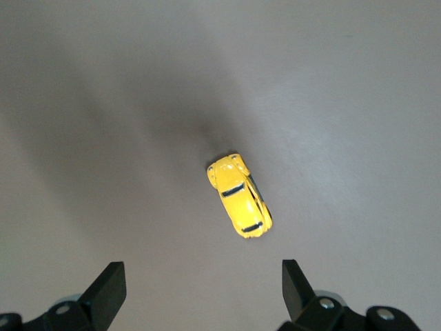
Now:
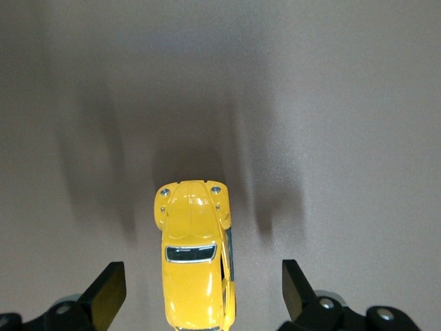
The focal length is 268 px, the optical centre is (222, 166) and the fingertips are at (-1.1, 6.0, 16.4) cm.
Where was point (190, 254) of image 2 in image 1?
[233, 191]
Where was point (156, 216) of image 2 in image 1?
[211, 182]
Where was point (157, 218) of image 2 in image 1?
[212, 182]
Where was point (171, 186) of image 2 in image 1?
[212, 165]
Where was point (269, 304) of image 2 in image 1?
[290, 209]
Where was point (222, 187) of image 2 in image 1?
[237, 154]
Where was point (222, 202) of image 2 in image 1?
[239, 161]
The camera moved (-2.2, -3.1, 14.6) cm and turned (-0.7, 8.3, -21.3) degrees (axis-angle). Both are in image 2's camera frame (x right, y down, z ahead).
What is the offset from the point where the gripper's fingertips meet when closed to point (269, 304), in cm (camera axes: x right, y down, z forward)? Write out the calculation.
Match in image 1: (290, 209)
Lens distortion: small
Without the rotation = (290, 209) rotated by (0.7, -8.3, 21.3) degrees = (232, 219)
Disparity in y = 219 − 304 = -85 px
Pixels from centre = 219 − 166 = 53 px
Depth = (focal length × move down − pixels from centre × move ahead) ÷ disparity = (268 × (-3.1) − 53 × 14.6) ÷ (-85) = (-830.8 − 773.8) ÷ (-85) = -1604.6 ÷ (-85) = 18.9 cm
Right of the camera ≈ 3.4 cm
Down from the camera ≈ 9.9 cm
Offset = (right, down, depth) − fingertips = (3.4, 9.9, 18.9) − (-1.1, 6.0, 16.4) = (4.5, 3.9, 2.5) cm
If I closed now, would that point be between the fingertips? no
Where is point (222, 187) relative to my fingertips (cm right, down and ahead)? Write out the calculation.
Match in image 1: (237, 154)
Lens distortion: small
Without the rotation = (237, 154) rotated by (0.7, -8.3, 21.3) degrees = (203, 150)
Disparity in y = 150 − 187 = -37 px
Pixels from centre = 150 − 166 = -16 px
Depth = (focal length × move down − pixels from centre × move ahead) ÷ disparity = (268 × (-3.1) − (-16) × 14.6) ÷ (-37) = (-830.8 − (-233.6)) ÷ (-37) = -597.2 ÷ (-37) = 16.1 cm
Right of the camera = (x − centre x) × depth ÷ focal length = (222 − 222) × 16.1 ÷ 268 = 0.0 cm
Down from the camera = (y − centre y) × depth ÷ focal length = (187 − 166) × 16.1 ÷ 268 = 1.3 cm
Offset = (right, down, depth) − fingertips = (0.0, 1.3, 16.1) − (-1.1, 6.0, 16.4) = (1.1, -4.7, -0.3) cm
If I closed now, would that point be between the fingertips? no
